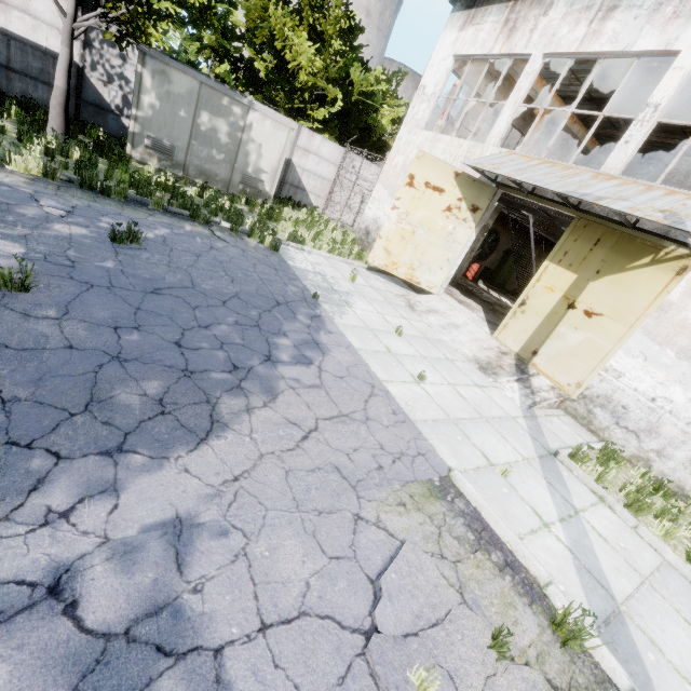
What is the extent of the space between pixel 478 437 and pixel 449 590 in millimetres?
3060

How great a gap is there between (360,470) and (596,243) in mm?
8625

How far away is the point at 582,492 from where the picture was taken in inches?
229

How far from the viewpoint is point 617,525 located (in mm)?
5422

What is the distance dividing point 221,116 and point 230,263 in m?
8.33

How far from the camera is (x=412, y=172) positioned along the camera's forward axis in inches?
436

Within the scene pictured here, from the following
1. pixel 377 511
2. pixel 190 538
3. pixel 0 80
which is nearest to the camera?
pixel 190 538

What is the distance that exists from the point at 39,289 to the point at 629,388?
11.1 metres

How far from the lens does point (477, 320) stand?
11984 millimetres

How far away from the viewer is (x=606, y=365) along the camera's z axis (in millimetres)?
8258

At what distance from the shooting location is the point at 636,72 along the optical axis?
12734mm

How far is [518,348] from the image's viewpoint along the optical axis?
393 inches

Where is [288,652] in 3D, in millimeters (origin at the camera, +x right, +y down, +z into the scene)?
(-388, 2101, 2363)

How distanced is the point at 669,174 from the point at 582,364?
19.6 m

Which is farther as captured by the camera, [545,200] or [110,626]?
[545,200]

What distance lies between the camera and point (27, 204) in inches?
247

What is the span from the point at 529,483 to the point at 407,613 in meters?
3.43

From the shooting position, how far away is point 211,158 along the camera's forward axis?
43.7 feet

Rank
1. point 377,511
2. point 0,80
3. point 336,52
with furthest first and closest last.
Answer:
point 336,52 > point 0,80 > point 377,511

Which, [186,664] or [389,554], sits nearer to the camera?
[186,664]

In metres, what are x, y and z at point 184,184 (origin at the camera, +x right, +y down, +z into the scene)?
(-5.80, -5.80, 12.42)

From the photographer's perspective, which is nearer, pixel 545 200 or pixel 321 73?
pixel 545 200

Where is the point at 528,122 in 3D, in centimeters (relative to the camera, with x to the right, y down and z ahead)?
(932, -1135, 1759)
